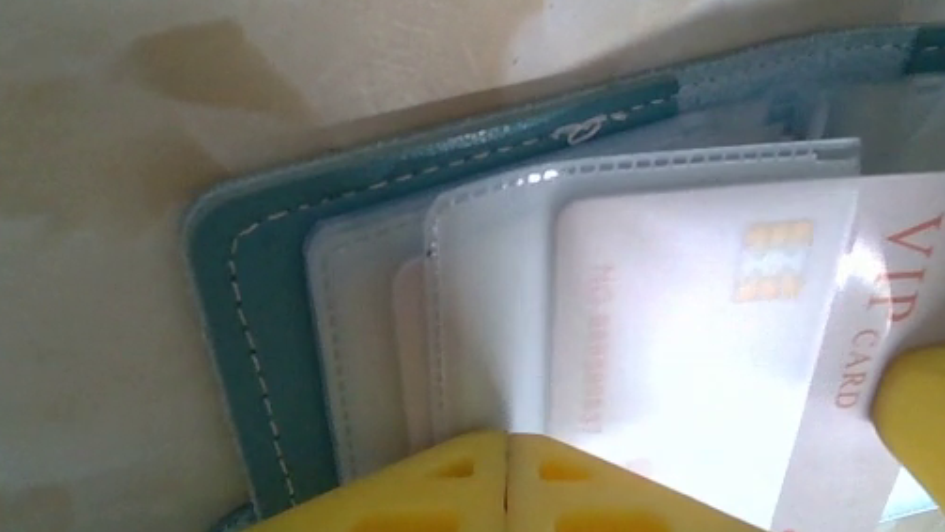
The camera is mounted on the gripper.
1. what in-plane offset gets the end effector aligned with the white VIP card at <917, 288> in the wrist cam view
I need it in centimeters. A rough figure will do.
Shift 5 centimetres right and 2 centimetres up.
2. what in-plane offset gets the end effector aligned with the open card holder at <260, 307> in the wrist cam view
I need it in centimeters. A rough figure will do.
Shift 2 centimetres left and 3 centimetres up.
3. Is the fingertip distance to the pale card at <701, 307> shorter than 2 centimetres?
No
